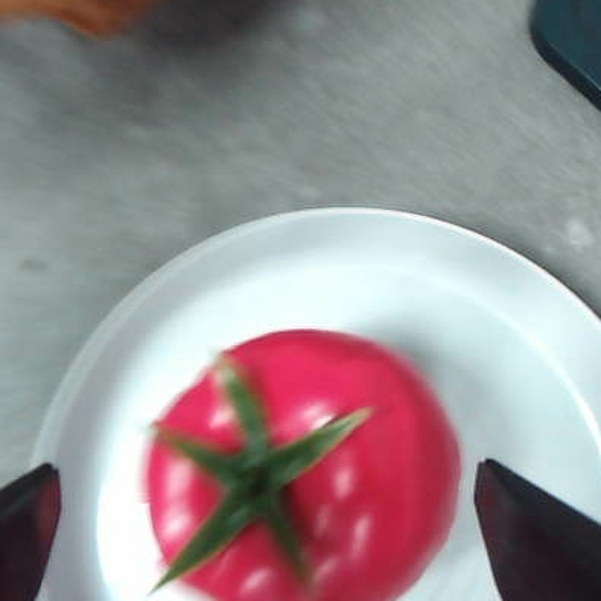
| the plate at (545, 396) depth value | 8 in. |
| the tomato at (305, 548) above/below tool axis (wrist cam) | Down 1 in. |
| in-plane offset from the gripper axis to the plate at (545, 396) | Right 3 in, down 1 in. |
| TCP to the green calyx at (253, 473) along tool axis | 1 in. |
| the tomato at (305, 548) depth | 6 in. |
